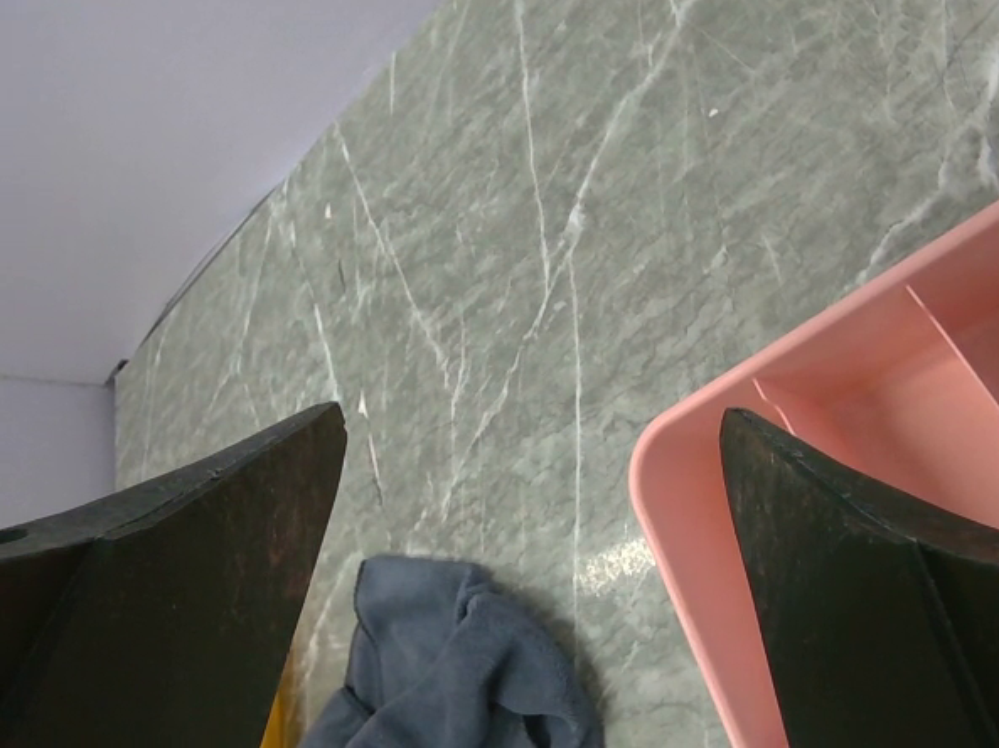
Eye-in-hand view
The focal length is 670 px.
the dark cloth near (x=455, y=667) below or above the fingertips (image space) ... below
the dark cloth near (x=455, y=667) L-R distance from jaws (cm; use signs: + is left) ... +5
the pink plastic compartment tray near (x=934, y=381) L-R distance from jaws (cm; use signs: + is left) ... -16
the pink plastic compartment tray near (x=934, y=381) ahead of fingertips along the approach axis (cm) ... 8
